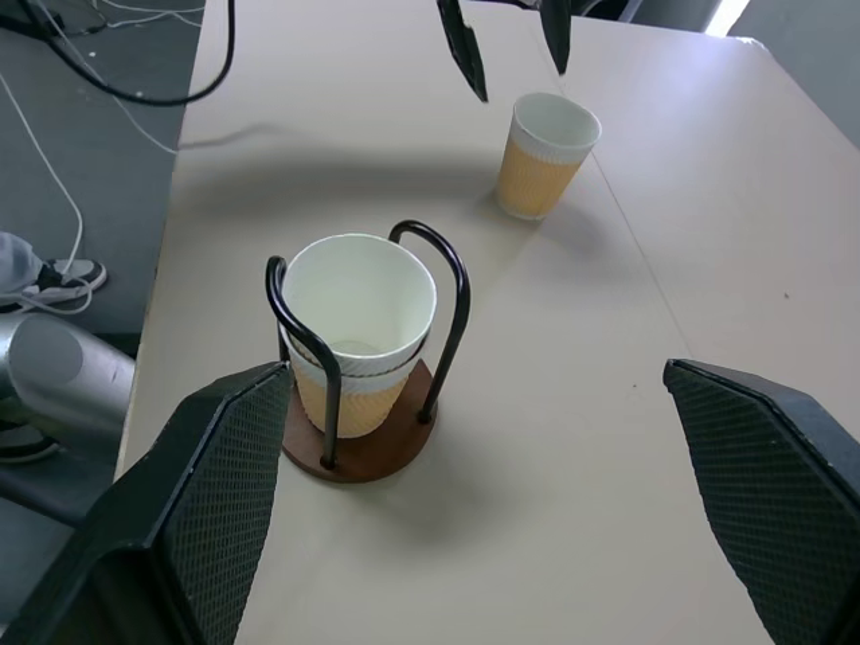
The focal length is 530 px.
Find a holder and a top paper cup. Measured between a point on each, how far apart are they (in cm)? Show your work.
Holder: pixel (368, 457), depth ≈ 30.5 cm
Top paper cup: pixel (356, 288), depth ≈ 27.9 cm
Offset across the image ≈ 9.6 cm
Depth offset = 30.5 - 27.9 = 2.6 cm
Distance = √(offset across the image² + depth offset²) = √(9.6² + 2.6²) = 9.9 cm
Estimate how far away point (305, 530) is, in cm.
28.4
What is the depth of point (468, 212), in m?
0.457
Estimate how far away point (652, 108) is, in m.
0.625
